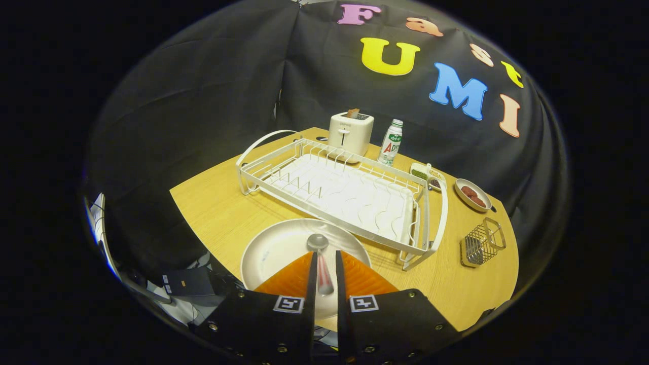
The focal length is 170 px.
Between the white bottle at (x=391, y=143) and the round white plate at (x=276, y=253), the one closer to the camera is the round white plate.
Ranking the wooden table at (x=213, y=203) and the cream toaster at (x=351, y=133) by depth, the farther comes out as the cream toaster.
From the camera, the spot at pixel (x=454, y=111) is more distant than the spot at pixel (x=404, y=236) by 29 cm.
Comparing how far the spot at pixel (x=423, y=177) and the spot at pixel (x=457, y=202) are from the camera, the farther is the spot at pixel (x=423, y=177).
Measured point to point, the spot at pixel (x=215, y=201) and the white bottle at (x=391, y=143) are 54 cm apart.
Between the spot at pixel (x=408, y=81) and the spot at pixel (x=215, y=201), the one closer to the camera is the spot at pixel (x=215, y=201).
